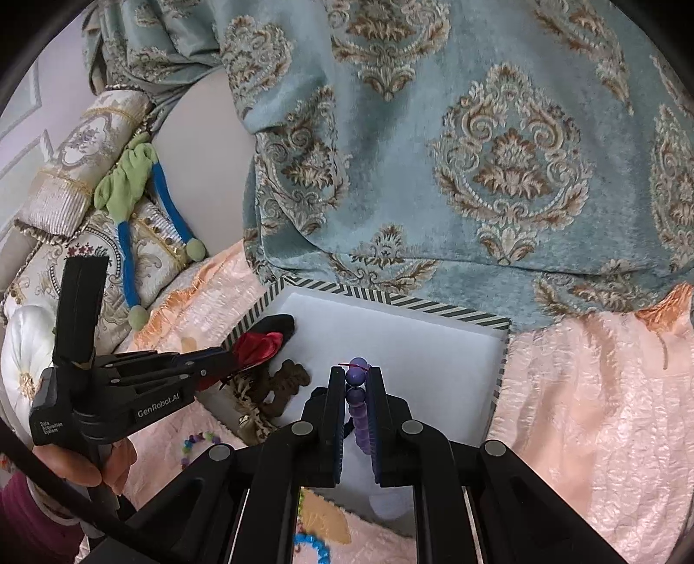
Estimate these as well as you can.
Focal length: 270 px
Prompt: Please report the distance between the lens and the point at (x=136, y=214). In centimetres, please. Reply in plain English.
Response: The point at (x=136, y=214) appears at a camera distance of 60.8 centimetres.

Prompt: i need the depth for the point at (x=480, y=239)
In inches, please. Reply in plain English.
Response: The point at (x=480, y=239) appears at a camera distance of 11.9 inches.

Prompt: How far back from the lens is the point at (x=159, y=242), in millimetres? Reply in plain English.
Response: From the lens, the point at (x=159, y=242) is about 650 millimetres away.

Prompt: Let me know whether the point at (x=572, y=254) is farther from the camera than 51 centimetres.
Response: No.

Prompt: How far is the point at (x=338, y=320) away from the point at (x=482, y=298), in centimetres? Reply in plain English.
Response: The real-world distance between the point at (x=338, y=320) and the point at (x=482, y=298) is approximately 18.9 centimetres.

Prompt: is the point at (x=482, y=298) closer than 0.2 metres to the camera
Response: No.

